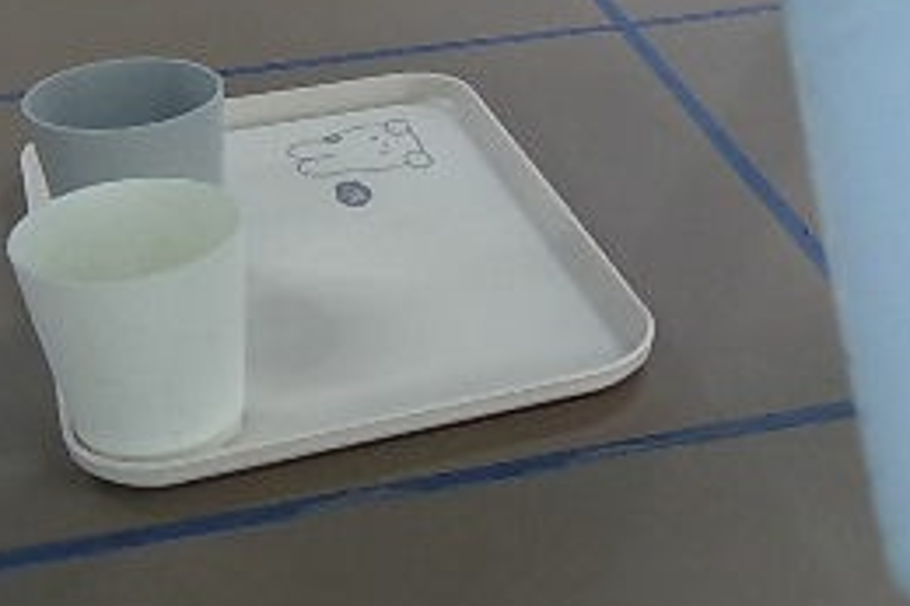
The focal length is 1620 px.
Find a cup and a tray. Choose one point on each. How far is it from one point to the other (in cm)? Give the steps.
Cup: at (127, 264), depth ≈ 57.0 cm
Tray: at (432, 285), depth ≈ 67.5 cm
Difference across the image ≈ 9.6 cm
Depth difference = 67.5 - 57.0 = 10.5 cm
Straight-line distance = √(difference across the image² + depth difference²) = √(9.6² + 10.5²) = 14.2 cm
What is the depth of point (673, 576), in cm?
51.5
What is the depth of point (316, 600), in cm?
50.7
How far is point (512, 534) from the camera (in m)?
0.54
